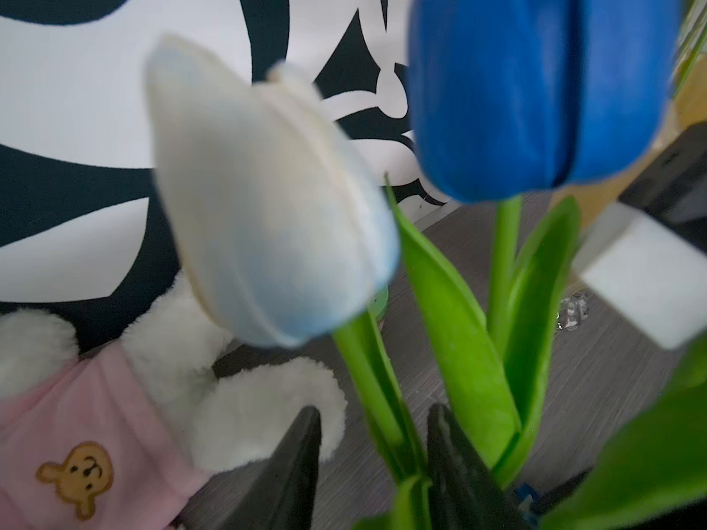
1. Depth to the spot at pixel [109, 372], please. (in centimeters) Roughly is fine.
I'd say 21 centimeters.
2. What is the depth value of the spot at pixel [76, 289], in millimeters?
Estimated at 226 millimeters.
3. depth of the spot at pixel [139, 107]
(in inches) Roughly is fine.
The spot at pixel [139, 107] sits about 7 inches away.
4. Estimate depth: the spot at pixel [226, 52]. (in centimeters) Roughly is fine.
20 centimeters, roughly.
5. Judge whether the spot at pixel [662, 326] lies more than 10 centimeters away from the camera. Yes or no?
No
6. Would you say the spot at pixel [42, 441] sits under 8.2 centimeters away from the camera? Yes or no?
No
